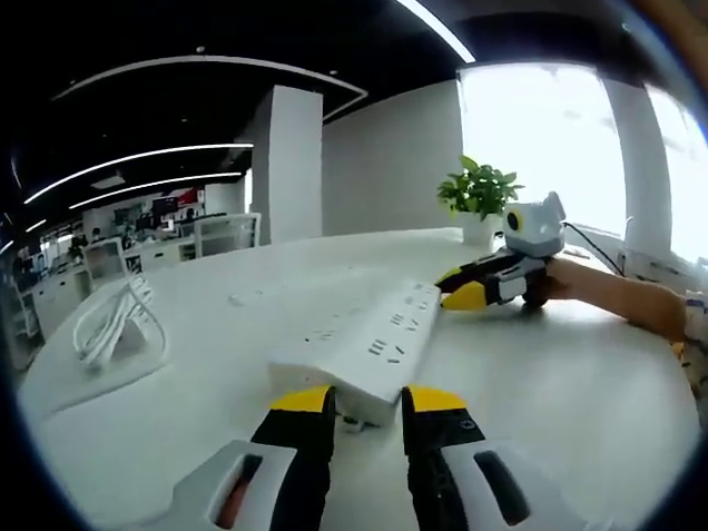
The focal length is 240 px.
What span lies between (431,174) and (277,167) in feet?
5.650

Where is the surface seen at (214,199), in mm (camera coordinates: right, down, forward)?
(-3216, -1543, 4577)

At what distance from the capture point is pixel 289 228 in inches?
107.64

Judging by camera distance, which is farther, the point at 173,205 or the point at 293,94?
the point at 173,205

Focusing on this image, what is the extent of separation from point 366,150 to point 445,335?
3.108 meters

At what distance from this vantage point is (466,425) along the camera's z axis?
6.3 cm

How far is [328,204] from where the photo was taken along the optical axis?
141.67 inches

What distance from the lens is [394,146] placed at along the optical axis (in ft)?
8.372

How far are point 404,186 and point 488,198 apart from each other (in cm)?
193.5

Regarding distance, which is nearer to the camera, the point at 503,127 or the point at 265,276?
the point at 265,276

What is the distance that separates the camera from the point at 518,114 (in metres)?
1.431

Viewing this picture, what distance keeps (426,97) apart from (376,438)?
294.8cm

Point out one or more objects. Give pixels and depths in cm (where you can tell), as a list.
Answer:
- potted plant [477,194]: 77.8 cm
- coiled white charger cable [109,322]
- long white power strip [370,343]: 14.2 cm
- white desk [553,389]

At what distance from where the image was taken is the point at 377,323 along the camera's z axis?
0.552ft

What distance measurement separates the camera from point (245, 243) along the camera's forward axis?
141.3cm

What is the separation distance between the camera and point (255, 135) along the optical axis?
2.562 m

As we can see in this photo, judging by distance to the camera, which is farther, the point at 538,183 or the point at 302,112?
the point at 302,112

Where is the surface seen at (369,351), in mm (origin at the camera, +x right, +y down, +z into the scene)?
(9, 52, 135)
